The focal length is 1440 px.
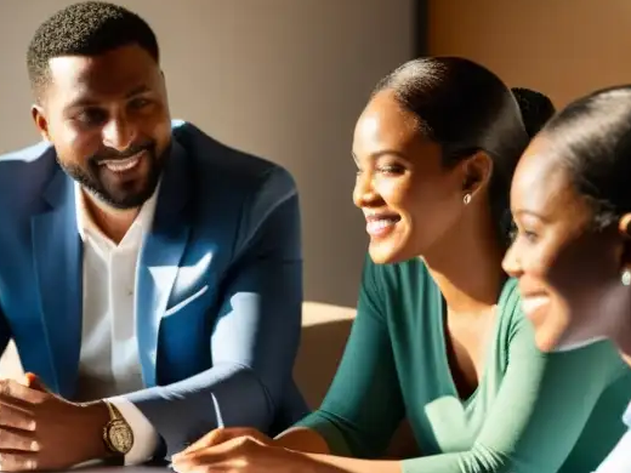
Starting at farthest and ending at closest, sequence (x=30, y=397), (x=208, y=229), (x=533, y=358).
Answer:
(x=208, y=229) > (x=30, y=397) > (x=533, y=358)

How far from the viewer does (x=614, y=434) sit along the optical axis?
1.43m

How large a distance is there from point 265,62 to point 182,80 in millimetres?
280

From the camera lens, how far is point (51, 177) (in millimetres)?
2158

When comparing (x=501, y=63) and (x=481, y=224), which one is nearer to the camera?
(x=481, y=224)

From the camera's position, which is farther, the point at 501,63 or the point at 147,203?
the point at 501,63

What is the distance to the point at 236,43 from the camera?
3.64 m

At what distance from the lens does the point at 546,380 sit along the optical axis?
142 centimetres

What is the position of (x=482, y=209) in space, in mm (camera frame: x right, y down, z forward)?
(175, -29, 1537)

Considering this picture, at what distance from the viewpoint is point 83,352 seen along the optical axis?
2119 millimetres

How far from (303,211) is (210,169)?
66.3 inches

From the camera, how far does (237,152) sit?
2.19 m

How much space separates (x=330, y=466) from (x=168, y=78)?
2.13 metres

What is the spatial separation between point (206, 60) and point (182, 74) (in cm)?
9

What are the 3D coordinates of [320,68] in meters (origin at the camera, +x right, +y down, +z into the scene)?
(0.01, -0.45, 3.86)

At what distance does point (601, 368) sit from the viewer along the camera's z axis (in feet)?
4.61

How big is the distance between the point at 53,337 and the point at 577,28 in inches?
75.9

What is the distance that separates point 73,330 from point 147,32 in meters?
0.45

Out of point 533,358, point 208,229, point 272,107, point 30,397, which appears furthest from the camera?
point 272,107

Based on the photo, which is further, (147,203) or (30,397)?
(147,203)

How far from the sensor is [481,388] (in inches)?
61.6

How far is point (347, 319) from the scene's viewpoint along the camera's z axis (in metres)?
2.59

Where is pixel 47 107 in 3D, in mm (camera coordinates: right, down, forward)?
(-388, -188, 2076)
